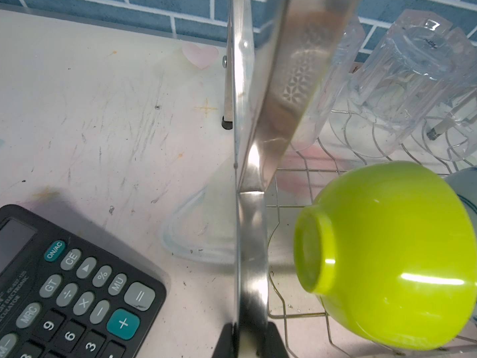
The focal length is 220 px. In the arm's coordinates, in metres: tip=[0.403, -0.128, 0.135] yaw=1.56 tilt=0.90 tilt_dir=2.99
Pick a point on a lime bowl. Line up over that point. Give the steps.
Lime bowl: pixel (389, 258)
Going straight down, the gripper lands at: (246, 333)
Error right in the picture ≈ 0.057 m
Error up in the picture ≈ 0.027 m
Picture right, in the arm's axes = (cos(yaw), sin(yaw)) = (cos(1.56), sin(1.56)) = (0.011, 1.000)
Picture up, in the arm's axes = (-sin(yaw), cos(yaw)) = (-1.000, 0.011)
Move = error right × picture right + error up × picture up = 0.057 × (0.011, 1.000) + 0.027 × (-1.000, 0.011) = (-0.026, 0.057) m
Goal = tip + move = (0.403, -0.128) + (-0.026, 0.057) = (0.377, -0.071) m
Length of the move = √((-0.026)² + 0.057²) = 0.063 m
Lined up before moving (within 0.02 m)? 0.063 ≥ 0.02, so no
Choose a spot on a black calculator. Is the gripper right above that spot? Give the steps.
Black calculator: pixel (24, 296)
Going straight down, the gripper lands at: (246, 333)
Error right in the picture ≈ -0.154 m
Error up in the picture ≈ 0.019 m
Picture right, in the arm's axes = (cos(yaw), sin(yaw)) = (cos(1.56), sin(1.56)) = (0.011, 1.000)
Picture up, in the arm's axes = (-sin(yaw), cos(yaw)) = (-1.000, 0.011)
Move = error right × picture right + error up × picture up = -0.154 × (0.011, 1.000) + 0.019 × (-1.000, 0.011) = (-0.021, -0.154) m
Goal = tip + move = (0.403, -0.128) + (-0.021, -0.154) = (0.382, -0.282) m
Length of the move = √((-0.021)² + (-0.154)²) = 0.155 m
Lined up (within 0.02 m)? 0.155 ≥ 0.02, so no
